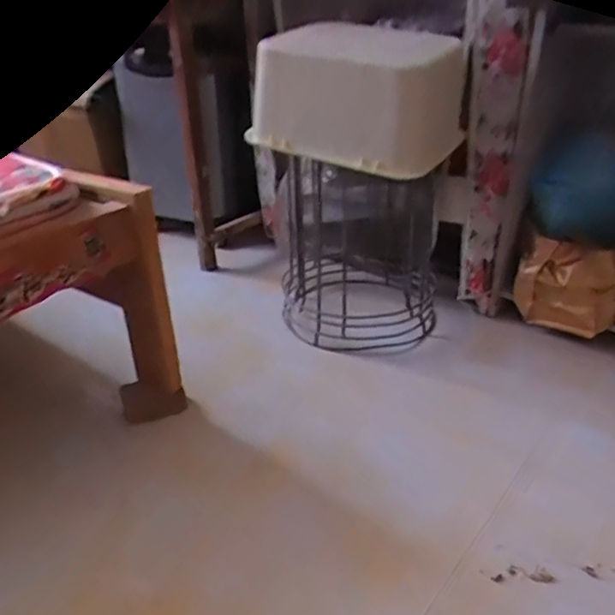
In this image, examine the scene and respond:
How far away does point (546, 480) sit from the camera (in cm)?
97.3

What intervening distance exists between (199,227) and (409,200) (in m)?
0.58

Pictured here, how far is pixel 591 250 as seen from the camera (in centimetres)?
103.5

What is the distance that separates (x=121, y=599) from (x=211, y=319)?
76.2cm

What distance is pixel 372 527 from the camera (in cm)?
84.9

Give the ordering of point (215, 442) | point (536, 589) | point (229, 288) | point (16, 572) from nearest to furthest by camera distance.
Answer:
point (536, 589) < point (16, 572) < point (215, 442) < point (229, 288)

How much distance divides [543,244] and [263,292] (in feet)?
1.98

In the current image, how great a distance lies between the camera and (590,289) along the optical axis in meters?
1.08

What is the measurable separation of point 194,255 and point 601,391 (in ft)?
3.18

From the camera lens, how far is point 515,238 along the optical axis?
45.83 inches

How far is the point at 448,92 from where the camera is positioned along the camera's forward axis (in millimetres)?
1036

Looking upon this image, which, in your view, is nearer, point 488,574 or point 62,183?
point 488,574

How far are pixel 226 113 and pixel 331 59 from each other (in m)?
0.60

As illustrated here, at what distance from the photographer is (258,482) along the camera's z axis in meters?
0.91

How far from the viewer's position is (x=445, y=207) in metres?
1.20

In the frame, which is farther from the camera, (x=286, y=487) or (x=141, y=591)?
(x=286, y=487)

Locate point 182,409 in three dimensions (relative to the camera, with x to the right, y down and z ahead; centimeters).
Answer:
(-22.1, 18.2, 103.8)

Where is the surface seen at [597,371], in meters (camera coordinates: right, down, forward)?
(0.539, 0.119, 1.088)

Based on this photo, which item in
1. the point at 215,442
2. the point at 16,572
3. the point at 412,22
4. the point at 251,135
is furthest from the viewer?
the point at 412,22

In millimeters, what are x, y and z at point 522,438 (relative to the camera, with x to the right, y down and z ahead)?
(365, 223, 992)

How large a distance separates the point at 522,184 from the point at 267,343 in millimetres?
615

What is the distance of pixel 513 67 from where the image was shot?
3.361 feet

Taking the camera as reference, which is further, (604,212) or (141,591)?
(604,212)
